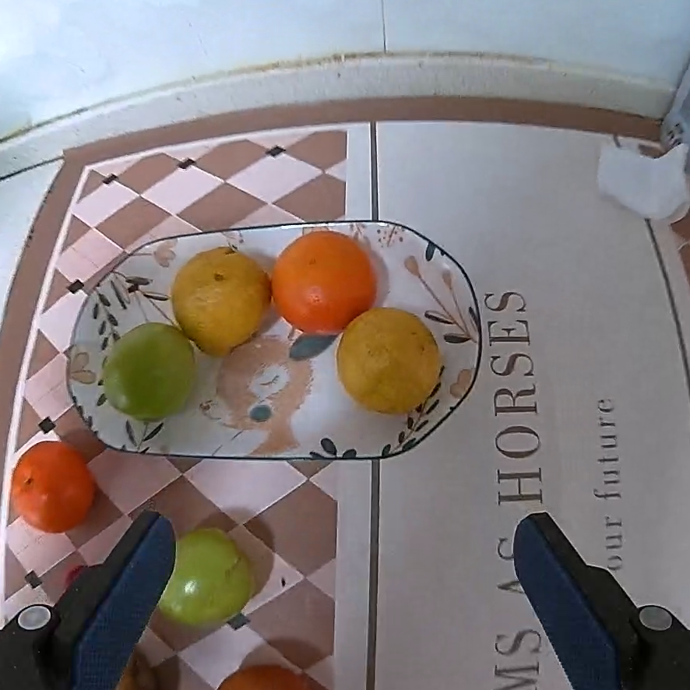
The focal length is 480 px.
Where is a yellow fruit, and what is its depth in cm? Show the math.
Location: (386, 352)
Opposite edges: (388, 308), (388, 413)
Size in the image = 413 - 308 = 105 px
Physical size ~ 5.6 cm
Depth = focal length * physical size / size in the image = 480 * 5.6 / 105 = 25.6 cm
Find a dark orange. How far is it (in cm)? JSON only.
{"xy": [54, 482], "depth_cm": 26.1}
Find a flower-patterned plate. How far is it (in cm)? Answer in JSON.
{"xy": [274, 397], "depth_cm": 29.7}
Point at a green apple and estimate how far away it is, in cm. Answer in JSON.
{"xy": [209, 587], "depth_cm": 23.0}
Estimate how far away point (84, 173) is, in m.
0.40
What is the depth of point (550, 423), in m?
0.28
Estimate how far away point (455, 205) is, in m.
0.34
